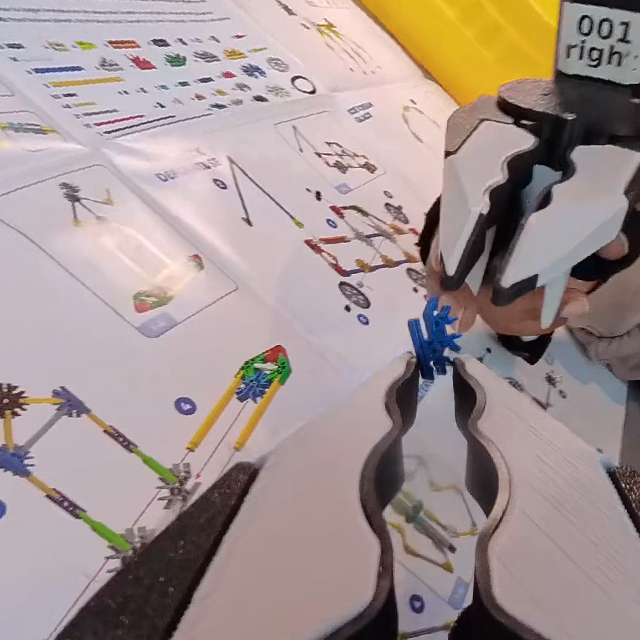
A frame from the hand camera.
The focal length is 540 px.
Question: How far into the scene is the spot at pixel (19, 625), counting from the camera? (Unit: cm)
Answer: Approximately 13.5 cm

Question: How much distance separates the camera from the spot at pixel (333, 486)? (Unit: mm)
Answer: Approximately 89 mm

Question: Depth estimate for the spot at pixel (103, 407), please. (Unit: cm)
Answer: Approximately 18.2 cm

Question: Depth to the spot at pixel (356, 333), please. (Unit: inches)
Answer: Approximately 10.3 in

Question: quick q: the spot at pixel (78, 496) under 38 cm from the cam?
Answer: Yep

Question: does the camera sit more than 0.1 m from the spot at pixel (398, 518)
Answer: Yep

